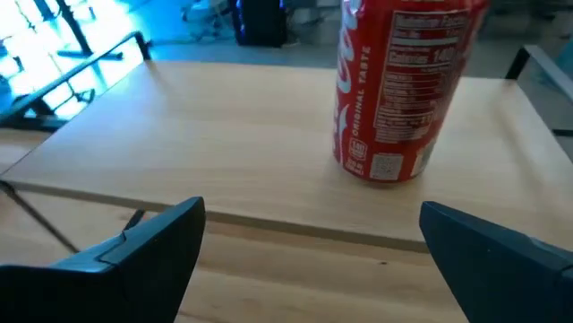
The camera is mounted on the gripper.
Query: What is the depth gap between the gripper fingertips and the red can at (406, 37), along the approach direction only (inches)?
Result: The gripper's remaining advance to be level with the red can at (406, 37) is 1.4 inches.
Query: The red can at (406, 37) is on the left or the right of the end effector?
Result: Relative to my fingers, the red can at (406, 37) is on my right.
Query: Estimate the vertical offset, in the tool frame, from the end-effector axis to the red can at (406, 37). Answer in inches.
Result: The up/down offset of the red can at (406, 37) from the tool axis, in the gripper's own frame, is 2.4 inches up.
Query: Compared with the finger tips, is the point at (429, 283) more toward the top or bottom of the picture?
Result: The point at (429, 283) is nearer the bottom of the picture than the finger tips.
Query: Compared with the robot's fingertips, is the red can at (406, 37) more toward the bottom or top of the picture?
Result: The red can at (406, 37) is closer to the top edge than the robot's fingertips.
